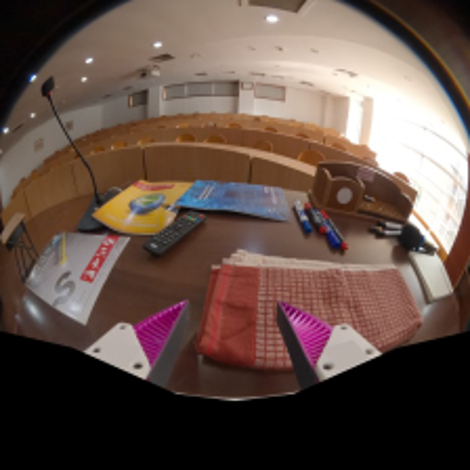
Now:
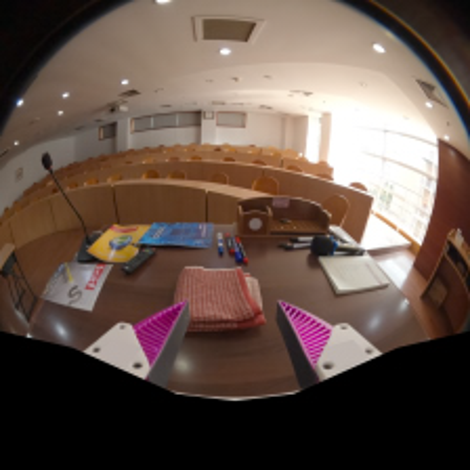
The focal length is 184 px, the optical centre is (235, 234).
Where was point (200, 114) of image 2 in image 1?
[237, 84]
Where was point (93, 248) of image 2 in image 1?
[103, 211]
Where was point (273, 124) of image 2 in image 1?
[314, 102]
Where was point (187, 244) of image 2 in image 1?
[255, 212]
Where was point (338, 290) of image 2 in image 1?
[432, 296]
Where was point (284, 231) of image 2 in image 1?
[370, 212]
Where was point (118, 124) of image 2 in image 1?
[149, 92]
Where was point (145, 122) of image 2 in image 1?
[179, 90]
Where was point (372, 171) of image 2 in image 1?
[411, 164]
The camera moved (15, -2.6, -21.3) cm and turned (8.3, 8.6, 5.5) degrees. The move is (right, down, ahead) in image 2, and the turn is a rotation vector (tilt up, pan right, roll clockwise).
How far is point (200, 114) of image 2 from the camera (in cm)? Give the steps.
Same point in image 1: (237, 84)
Lens distortion: too large to triangulate
Estimated depth ~ 583.5 cm
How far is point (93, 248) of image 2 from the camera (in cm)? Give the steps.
Same point in image 1: (103, 211)
Lens distortion: too large to triangulate
Estimated depth ~ 51.8 cm
